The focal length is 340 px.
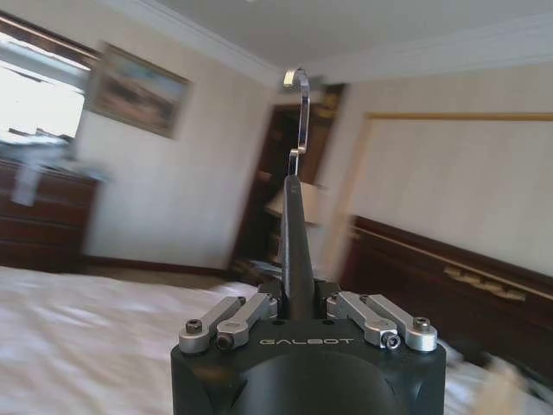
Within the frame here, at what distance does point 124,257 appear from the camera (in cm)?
344.1

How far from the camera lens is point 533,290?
160.8 cm

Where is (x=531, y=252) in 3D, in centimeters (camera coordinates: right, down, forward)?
(126.9, 19.9, 169.0)

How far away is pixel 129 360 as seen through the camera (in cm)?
101.6

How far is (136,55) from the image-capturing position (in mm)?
3098

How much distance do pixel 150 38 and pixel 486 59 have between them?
2.760 metres

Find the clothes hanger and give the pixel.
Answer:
[304,114]

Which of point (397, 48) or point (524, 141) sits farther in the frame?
point (397, 48)

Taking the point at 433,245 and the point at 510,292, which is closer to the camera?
the point at 510,292

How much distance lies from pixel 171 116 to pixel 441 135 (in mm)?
2472

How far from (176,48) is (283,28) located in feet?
3.649

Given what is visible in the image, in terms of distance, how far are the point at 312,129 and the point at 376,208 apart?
1116mm

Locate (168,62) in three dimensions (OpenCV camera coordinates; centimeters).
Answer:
(-105.5, -144.3, 326.5)

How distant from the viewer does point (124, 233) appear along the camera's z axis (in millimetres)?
3393

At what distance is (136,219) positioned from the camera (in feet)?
11.249

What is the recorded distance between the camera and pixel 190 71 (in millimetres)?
3390

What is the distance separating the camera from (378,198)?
2.497m
